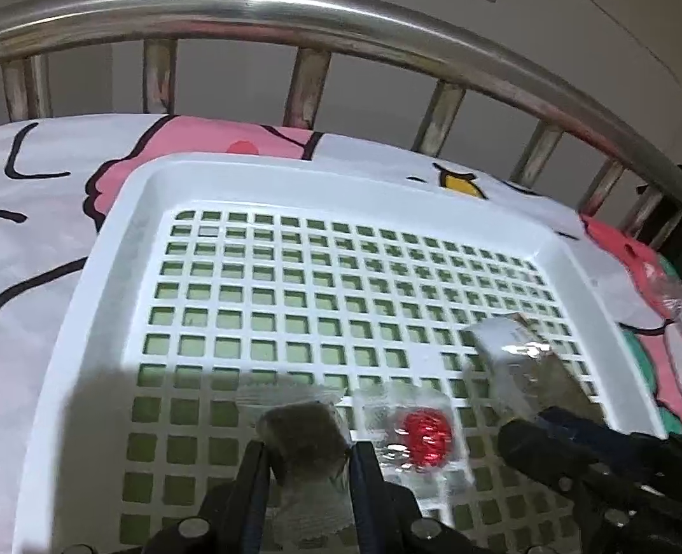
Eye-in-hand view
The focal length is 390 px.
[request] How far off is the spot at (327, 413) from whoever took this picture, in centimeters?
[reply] Somewhere near 12.2 cm.
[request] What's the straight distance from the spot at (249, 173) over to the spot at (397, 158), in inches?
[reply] It comes to 7.1 in.
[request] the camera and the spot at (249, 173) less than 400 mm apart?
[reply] Yes.
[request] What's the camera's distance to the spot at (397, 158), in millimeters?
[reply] Roughly 363 mm from the viewpoint.
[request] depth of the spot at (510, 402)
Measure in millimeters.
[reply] Approximately 174 mm.
